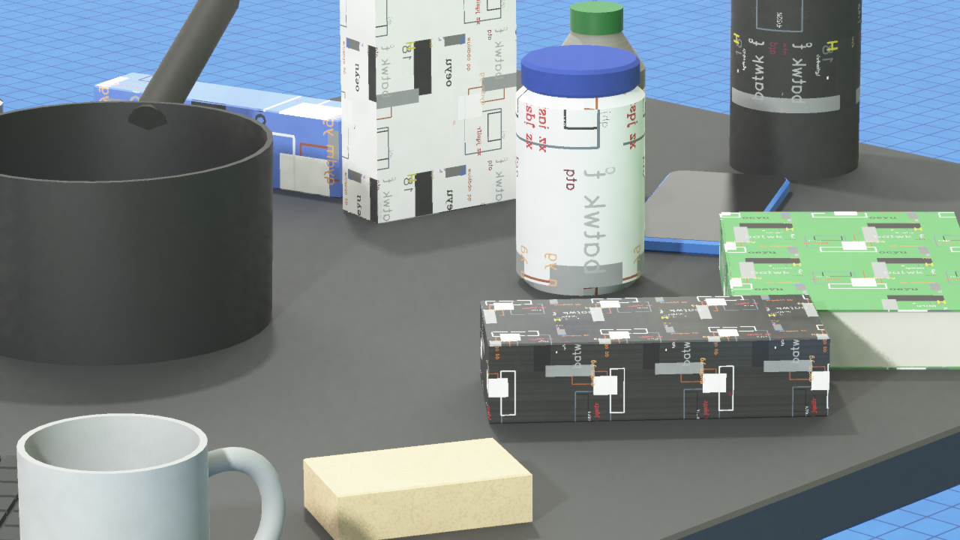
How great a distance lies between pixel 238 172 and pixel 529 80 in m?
0.178

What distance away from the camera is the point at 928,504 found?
408.0 centimetres

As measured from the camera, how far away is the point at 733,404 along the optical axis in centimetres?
196.8

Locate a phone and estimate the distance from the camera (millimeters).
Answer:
[700, 206], 2310 millimeters

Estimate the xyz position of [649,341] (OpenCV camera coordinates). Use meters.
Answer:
(0.081, 0.034, 1.957)

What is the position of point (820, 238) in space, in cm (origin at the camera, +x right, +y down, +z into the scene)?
(17.9, -1.7, 216.2)

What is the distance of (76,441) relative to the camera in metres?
1.703

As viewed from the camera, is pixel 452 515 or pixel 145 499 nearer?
pixel 145 499

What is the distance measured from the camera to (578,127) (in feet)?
7.019

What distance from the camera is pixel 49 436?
1.694 meters

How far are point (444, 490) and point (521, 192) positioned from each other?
1.270 ft

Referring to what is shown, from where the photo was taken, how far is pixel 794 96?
2382 mm

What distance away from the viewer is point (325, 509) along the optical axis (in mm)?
1816

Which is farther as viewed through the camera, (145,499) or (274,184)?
(274,184)

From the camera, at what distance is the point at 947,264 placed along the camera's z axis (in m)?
2.113

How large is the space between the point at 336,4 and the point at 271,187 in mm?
4216

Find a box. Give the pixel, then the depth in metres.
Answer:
(418,490), 1.807 metres

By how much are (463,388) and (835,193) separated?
0.420 m

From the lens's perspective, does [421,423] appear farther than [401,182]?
No
